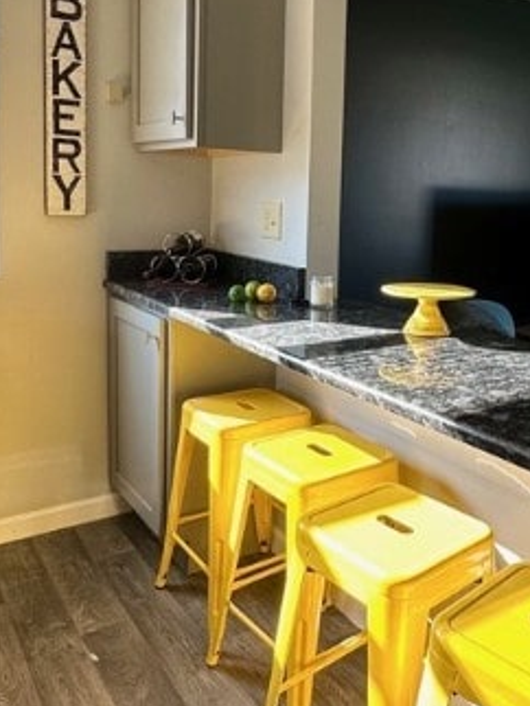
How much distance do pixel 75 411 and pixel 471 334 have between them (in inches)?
63.2

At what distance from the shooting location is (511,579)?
119 cm

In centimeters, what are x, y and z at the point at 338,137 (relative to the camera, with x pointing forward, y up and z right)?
(214, 75, 26)

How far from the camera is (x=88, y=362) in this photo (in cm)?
268

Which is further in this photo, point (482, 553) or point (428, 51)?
point (428, 51)

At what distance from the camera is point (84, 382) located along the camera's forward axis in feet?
8.81

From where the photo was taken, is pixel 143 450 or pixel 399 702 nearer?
pixel 399 702

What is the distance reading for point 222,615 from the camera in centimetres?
193

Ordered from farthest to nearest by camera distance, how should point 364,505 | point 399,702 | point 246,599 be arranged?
point 246,599 → point 364,505 → point 399,702

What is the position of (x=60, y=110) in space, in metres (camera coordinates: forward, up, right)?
(2.37, 0.89, -0.73)

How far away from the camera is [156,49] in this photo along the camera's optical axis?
7.37 ft

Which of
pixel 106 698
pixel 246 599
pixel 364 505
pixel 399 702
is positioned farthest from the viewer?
pixel 246 599

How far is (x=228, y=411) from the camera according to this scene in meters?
2.06

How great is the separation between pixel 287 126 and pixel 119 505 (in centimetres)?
166

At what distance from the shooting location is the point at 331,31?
2.04 meters

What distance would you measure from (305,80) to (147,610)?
1766 mm

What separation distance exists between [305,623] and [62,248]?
161 cm

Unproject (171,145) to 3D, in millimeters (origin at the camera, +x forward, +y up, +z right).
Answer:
(2231, 729, -309)

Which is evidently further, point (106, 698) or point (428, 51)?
point (428, 51)

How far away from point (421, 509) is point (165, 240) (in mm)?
1668

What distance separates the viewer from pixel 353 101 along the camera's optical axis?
2961mm

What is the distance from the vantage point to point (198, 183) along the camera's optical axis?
271cm

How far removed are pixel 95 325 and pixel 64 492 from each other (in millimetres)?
650
